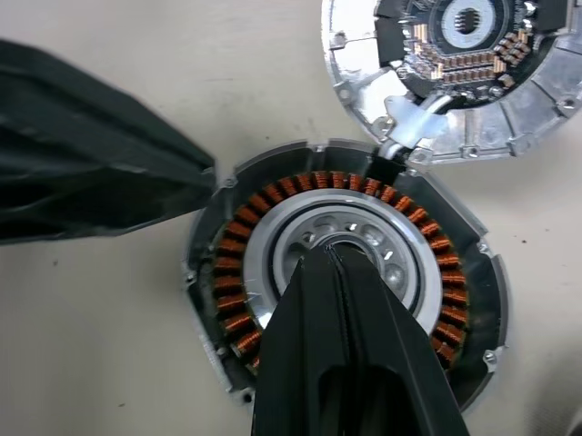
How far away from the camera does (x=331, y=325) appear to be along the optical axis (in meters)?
0.062

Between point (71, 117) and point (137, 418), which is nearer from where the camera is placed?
point (71, 117)

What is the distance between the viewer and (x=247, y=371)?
9.1 cm

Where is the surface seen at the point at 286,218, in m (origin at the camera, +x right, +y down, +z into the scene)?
(0.000, 0.000, 0.111)

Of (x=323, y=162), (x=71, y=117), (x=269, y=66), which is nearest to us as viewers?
(x=71, y=117)

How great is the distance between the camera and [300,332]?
6.3 centimetres

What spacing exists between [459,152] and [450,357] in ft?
0.218

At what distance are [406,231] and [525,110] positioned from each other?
5.6cm

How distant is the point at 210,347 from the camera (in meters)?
0.091

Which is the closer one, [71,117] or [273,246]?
[71,117]

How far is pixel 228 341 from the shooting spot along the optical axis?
95mm

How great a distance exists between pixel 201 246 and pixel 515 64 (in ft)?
0.373

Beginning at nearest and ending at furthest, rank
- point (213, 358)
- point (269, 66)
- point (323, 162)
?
point (213, 358) < point (323, 162) < point (269, 66)

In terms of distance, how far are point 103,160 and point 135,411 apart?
7.8 cm

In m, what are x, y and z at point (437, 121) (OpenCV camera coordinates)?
(0.049, -0.032, 0.117)

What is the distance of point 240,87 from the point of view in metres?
0.175

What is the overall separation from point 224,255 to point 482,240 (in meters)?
0.079

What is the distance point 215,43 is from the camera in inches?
7.53

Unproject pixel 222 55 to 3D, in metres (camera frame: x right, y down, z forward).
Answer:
(-0.034, -0.085, 0.187)

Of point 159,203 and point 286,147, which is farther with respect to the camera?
point 286,147

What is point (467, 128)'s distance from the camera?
0.389 ft

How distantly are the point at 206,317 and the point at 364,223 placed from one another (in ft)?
0.178

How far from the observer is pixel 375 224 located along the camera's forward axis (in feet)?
0.368
